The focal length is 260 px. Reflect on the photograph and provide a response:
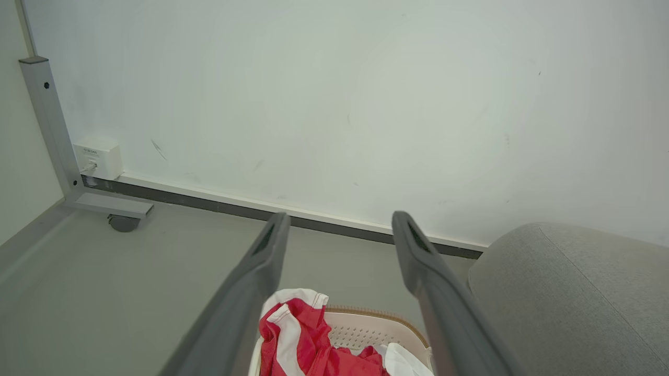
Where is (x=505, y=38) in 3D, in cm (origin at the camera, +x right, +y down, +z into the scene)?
(37.8, -35.5, 55.1)

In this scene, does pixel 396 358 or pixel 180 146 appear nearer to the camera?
pixel 396 358

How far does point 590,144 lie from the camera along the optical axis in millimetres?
692

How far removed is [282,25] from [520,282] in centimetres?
73.5

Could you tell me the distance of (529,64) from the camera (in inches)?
22.85

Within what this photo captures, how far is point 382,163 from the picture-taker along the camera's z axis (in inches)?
28.20

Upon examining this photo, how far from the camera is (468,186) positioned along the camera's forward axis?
0.764m

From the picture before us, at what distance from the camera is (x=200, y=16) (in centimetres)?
52.0

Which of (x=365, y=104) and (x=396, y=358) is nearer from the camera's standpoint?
(x=396, y=358)

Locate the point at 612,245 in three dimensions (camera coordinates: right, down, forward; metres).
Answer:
(0.567, 0.098, 0.493)

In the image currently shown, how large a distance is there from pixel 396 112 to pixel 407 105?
32 millimetres

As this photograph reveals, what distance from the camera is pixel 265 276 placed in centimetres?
8.3

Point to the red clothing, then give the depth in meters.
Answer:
(298, 339), 0.389 meters

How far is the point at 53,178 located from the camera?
539 millimetres

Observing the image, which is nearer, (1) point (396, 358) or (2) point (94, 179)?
(1) point (396, 358)

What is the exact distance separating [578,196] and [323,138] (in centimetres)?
83.4

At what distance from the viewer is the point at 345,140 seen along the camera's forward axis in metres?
0.679

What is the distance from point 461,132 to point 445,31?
0.812ft
